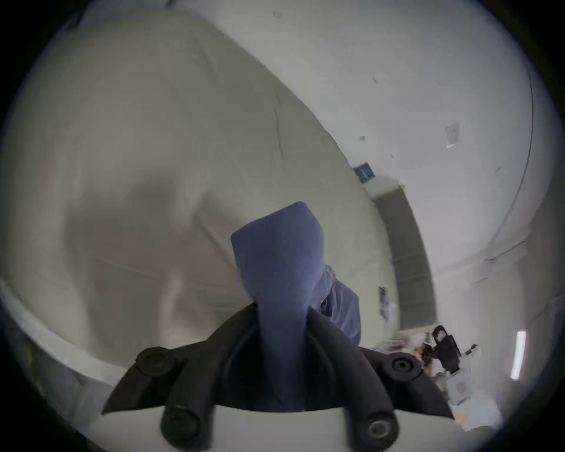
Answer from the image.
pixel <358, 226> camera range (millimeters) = 659
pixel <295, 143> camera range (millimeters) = 494
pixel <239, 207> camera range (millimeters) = 244
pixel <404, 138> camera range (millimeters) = 912
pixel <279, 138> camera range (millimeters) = 424
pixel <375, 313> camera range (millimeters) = 519
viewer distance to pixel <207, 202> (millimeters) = 207
